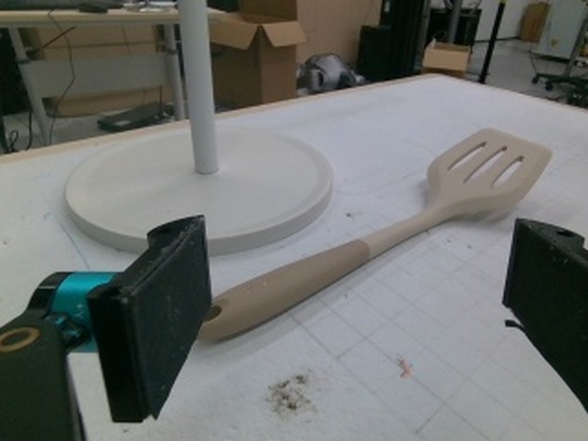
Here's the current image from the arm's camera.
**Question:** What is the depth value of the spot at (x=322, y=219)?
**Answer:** 0.30 metres

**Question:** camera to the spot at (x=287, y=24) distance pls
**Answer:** 2.20 metres

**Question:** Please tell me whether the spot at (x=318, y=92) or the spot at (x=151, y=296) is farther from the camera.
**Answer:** the spot at (x=318, y=92)

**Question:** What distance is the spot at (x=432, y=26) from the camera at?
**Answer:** 3.47 metres

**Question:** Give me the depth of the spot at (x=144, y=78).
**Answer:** 1.90 metres

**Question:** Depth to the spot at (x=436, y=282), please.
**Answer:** 0.24 metres

